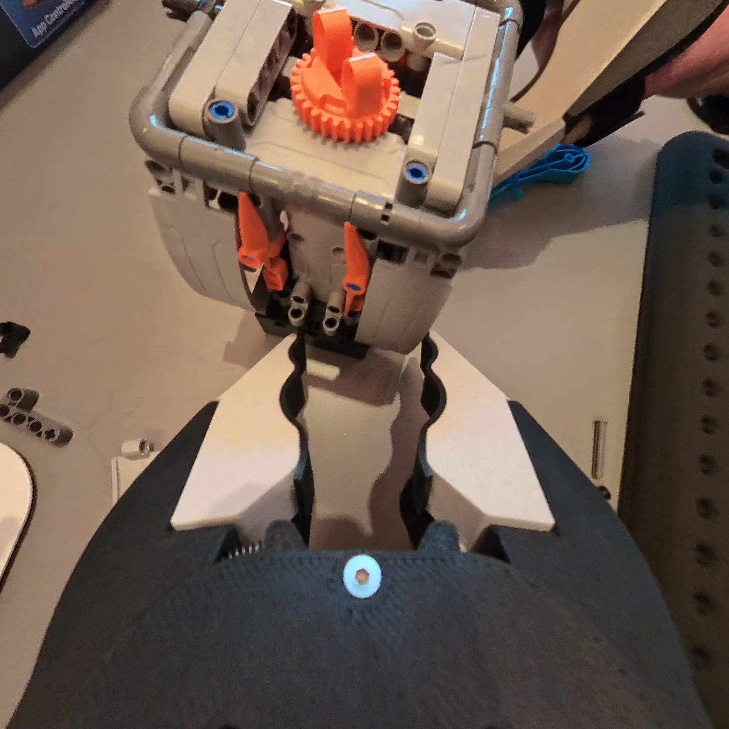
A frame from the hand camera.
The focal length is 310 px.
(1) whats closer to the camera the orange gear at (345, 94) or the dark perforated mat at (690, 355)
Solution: the orange gear
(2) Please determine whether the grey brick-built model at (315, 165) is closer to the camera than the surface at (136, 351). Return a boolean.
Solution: true
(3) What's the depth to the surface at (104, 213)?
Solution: 0.172 metres
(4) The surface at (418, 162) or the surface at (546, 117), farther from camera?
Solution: the surface at (546, 117)
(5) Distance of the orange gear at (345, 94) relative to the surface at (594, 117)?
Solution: 0.114 metres
